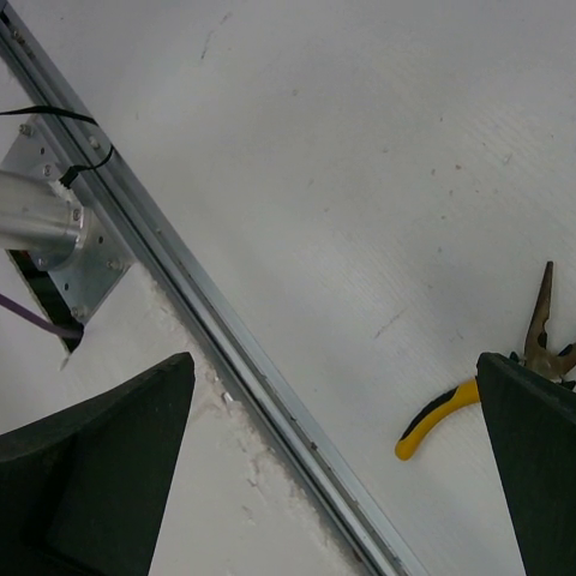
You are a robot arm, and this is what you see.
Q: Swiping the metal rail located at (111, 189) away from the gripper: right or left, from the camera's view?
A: Left
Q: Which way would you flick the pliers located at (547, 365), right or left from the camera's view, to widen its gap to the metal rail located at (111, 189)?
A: Right
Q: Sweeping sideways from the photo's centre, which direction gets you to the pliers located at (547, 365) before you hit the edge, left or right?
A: Right
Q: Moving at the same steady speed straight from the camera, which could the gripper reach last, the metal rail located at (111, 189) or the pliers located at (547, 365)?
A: The metal rail
